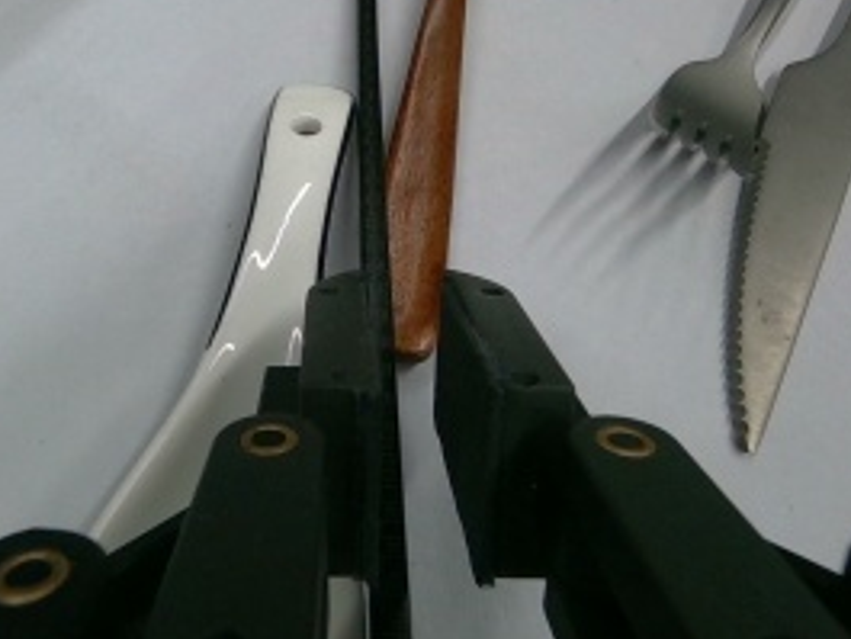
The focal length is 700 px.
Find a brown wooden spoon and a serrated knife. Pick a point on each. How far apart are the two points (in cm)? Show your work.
Brown wooden spoon: at (431, 81), depth: about 15.0 cm
Serrated knife: at (817, 113), depth: about 15.8 cm
Difference across the image: about 8.9 cm
Depth difference = 15.8 - 15.0 = 0.8 cm
Total distance = sqrt(difference across the image^2 + depth difference^2) = sqrt(8.9^2 + 0.8^2) = 8.9 cm
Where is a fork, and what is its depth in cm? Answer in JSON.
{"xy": [711, 101], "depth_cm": 15.9}
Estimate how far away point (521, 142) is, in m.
0.154
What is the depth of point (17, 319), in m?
0.130
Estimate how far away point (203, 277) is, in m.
0.136
